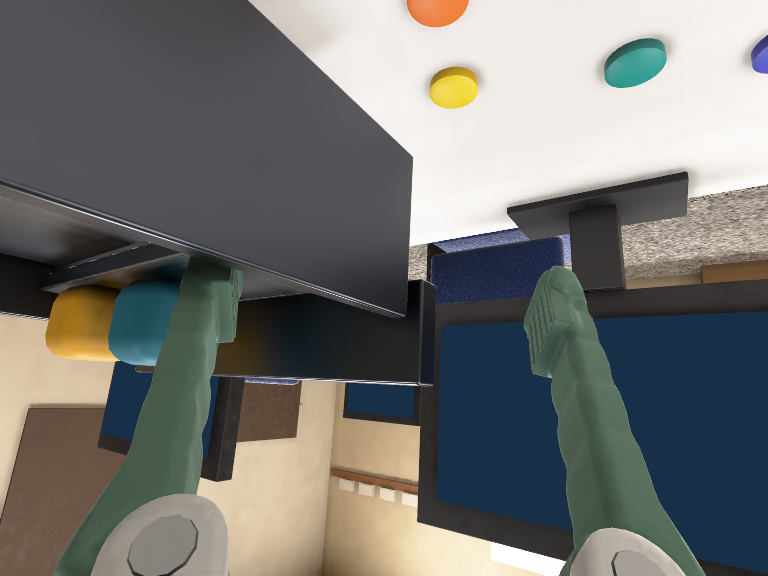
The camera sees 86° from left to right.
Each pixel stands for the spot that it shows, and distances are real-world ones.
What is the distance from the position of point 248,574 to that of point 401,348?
183.00 inches

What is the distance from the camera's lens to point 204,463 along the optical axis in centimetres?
83.5

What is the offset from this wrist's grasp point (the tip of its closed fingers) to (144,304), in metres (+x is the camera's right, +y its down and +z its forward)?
(-0.128, 0.013, 0.039)

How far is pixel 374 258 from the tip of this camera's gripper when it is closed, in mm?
17

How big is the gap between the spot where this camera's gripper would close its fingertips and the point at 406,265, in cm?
3.7

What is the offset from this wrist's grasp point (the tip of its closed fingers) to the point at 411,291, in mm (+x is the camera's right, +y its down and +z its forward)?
(12, 6, 40)

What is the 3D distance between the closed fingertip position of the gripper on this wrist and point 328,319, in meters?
0.081

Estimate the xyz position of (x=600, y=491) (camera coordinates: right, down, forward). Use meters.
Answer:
(0.046, 0.044, 0.088)

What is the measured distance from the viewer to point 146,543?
6.1 cm

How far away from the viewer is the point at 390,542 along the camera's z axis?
4.191 meters

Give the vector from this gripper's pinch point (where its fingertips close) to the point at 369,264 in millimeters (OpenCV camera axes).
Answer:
(-9, -7, 8)

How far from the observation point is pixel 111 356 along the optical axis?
0.263 metres

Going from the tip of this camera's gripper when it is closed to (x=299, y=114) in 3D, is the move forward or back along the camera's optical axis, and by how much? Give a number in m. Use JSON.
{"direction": "back", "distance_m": 0.020}

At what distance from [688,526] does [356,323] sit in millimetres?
466

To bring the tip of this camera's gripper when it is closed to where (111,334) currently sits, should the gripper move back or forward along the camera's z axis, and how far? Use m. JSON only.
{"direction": "forward", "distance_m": 0.049}

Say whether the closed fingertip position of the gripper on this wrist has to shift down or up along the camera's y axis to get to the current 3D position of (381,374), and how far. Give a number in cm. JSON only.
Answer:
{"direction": "down", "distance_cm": 4.9}

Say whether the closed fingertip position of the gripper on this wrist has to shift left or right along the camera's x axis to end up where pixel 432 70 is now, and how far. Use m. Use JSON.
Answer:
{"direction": "right", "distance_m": 0.041}

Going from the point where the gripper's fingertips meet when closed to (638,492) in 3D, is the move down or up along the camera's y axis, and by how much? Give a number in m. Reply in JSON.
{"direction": "down", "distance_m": 0.046}

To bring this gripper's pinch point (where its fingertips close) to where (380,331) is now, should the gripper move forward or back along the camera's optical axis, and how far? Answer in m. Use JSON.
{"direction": "forward", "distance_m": 0.045}

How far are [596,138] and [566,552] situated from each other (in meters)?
0.495
